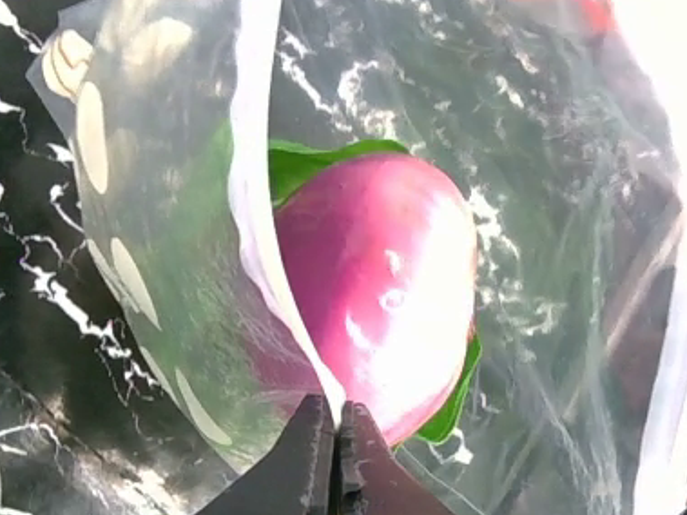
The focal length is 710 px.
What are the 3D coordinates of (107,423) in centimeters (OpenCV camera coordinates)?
(-11.3, 8.0, 33.3)

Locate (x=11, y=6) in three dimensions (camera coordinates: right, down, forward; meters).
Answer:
(-0.164, -0.124, 0.363)

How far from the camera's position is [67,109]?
0.362 meters

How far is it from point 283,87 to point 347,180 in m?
0.275

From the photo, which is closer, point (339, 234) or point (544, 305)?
point (339, 234)

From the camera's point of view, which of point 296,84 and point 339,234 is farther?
point 296,84

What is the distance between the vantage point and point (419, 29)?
484mm

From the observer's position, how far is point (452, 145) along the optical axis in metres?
0.474

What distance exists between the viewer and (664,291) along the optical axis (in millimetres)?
516

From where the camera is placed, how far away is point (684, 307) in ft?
1.665

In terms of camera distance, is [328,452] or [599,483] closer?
[328,452]

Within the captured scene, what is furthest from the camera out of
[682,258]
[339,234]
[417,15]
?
[682,258]

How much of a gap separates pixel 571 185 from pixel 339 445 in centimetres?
44.5

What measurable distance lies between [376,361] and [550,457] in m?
0.340

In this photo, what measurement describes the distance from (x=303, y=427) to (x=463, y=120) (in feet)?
1.294

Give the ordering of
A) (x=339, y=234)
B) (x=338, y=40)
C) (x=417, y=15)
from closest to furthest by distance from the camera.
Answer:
(x=339, y=234) < (x=338, y=40) < (x=417, y=15)

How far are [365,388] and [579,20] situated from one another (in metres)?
0.461

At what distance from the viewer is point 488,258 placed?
1.530 feet

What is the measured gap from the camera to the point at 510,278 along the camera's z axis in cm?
47.1

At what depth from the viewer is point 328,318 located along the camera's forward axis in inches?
5.97

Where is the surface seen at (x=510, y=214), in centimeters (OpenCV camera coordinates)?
(11.3, -2.8, 48.4)

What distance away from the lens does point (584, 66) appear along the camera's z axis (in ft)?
1.777

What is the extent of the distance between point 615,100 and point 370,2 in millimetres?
205
